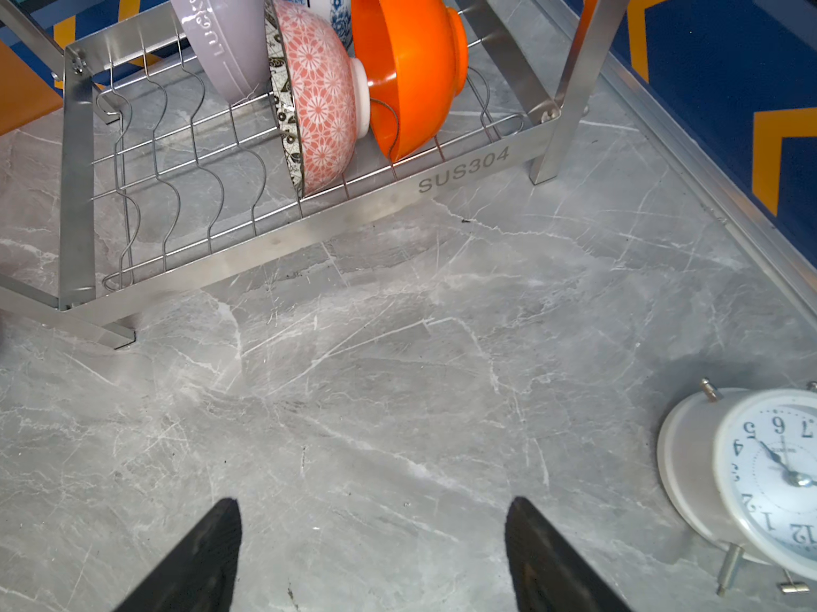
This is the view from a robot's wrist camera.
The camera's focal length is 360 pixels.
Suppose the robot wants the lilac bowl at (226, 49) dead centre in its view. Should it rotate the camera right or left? left
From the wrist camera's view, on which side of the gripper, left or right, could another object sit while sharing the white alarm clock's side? right
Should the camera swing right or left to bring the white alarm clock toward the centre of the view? right
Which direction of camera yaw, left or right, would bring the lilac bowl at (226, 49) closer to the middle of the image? left
